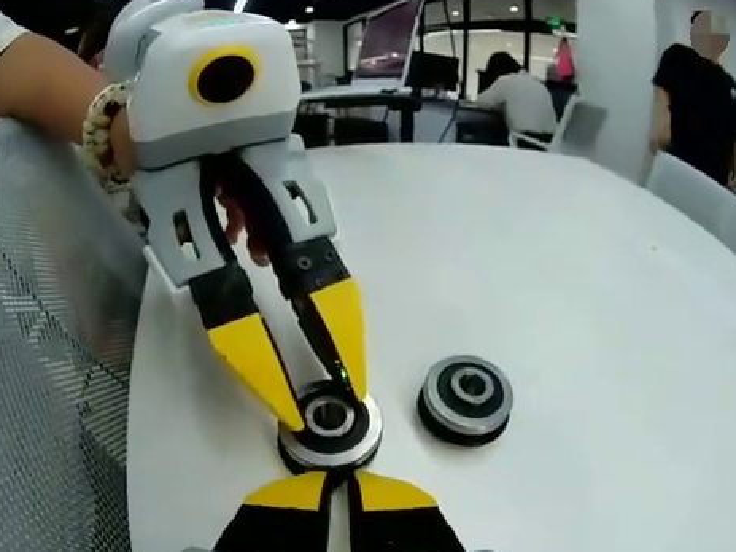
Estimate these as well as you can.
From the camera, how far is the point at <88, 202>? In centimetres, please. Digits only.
20.5
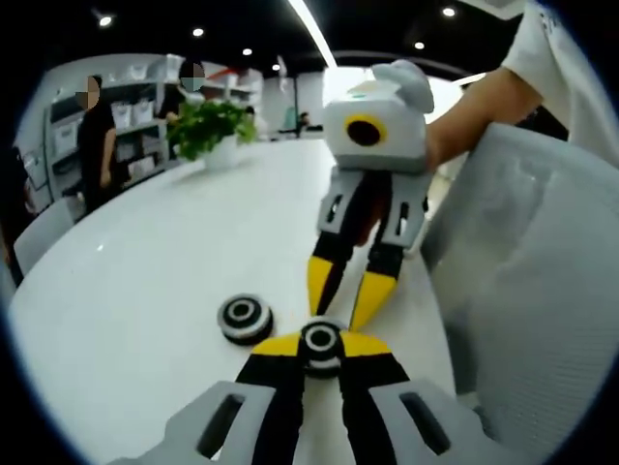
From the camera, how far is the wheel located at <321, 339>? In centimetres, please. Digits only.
12.6
